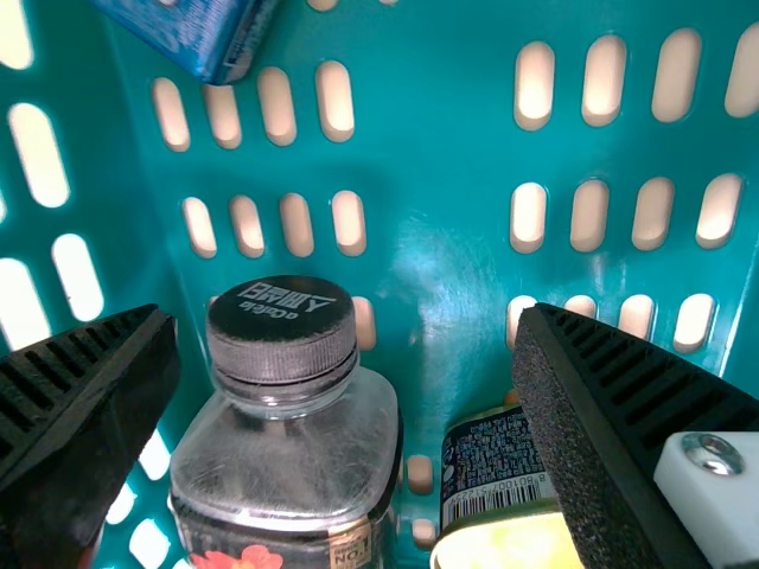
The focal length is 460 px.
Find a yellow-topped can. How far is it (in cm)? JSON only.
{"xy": [503, 503], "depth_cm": 13.0}
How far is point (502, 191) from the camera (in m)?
0.138
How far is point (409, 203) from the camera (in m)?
0.144
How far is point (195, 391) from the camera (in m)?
0.182
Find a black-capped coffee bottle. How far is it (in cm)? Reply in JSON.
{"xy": [286, 446], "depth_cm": 12.3}
